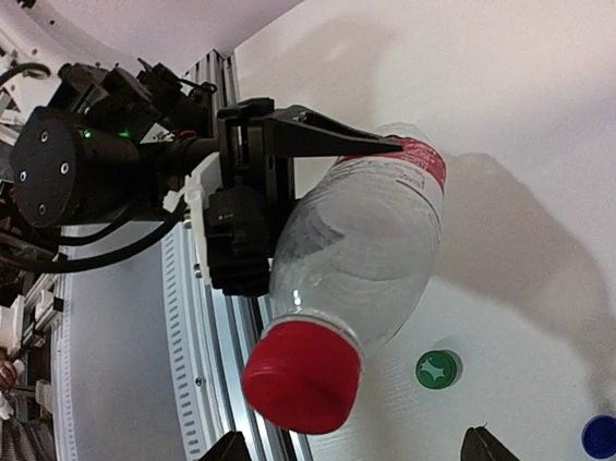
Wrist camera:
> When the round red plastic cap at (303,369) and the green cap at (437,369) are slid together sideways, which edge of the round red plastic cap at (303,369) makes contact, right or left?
Right
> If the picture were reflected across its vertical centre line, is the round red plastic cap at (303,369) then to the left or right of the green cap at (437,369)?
Right
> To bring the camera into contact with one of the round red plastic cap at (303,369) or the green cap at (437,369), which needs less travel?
The round red plastic cap
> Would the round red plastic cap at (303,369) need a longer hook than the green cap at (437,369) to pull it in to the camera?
No
